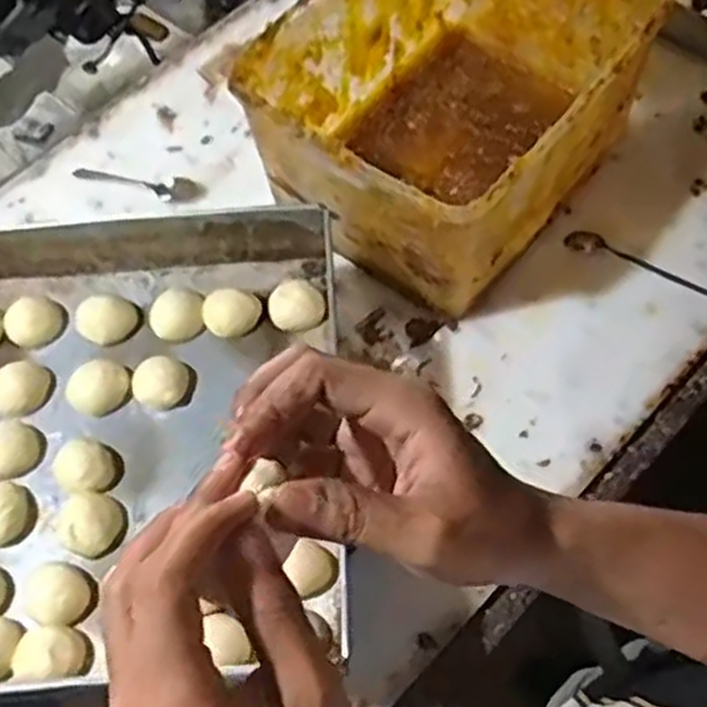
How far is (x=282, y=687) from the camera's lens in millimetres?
283

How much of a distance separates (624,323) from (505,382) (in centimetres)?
14.7

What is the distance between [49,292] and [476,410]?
0.43 m

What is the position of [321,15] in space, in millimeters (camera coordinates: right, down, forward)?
(-30, -336, 875)

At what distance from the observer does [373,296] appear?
91.4 cm

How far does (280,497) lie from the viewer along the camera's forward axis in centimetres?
31.1

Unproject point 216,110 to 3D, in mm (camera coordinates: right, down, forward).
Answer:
(-164, -291, 1055)

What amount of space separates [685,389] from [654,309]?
0.312 feet

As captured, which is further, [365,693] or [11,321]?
[11,321]

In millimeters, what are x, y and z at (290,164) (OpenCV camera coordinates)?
(-60, -182, 842)

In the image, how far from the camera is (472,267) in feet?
2.61

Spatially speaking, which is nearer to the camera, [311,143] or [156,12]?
[311,143]

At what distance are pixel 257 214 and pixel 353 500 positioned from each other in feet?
1.66

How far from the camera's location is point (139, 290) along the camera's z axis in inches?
33.14

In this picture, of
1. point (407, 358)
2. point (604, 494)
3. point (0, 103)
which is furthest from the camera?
point (0, 103)

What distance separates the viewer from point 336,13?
0.89 metres

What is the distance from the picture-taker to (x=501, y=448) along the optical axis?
0.80 meters

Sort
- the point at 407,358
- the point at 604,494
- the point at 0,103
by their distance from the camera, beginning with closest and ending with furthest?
1. the point at 604,494
2. the point at 407,358
3. the point at 0,103

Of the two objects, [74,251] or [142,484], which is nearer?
[142,484]

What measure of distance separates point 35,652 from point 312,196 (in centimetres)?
48.6

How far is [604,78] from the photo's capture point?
773mm

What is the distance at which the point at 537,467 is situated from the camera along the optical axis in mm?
782
